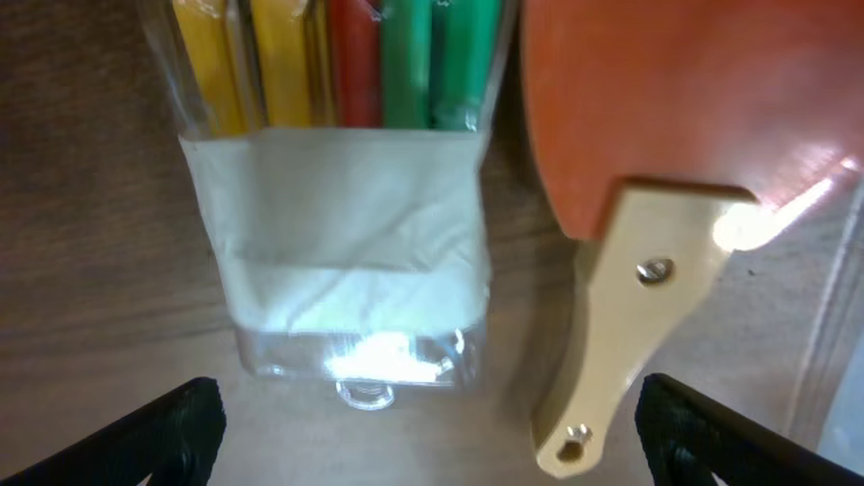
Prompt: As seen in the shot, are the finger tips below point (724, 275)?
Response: yes

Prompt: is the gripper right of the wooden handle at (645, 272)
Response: no

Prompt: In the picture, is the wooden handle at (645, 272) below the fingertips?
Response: no

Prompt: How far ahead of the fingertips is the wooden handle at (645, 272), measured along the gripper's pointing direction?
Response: approximately 3.3 cm

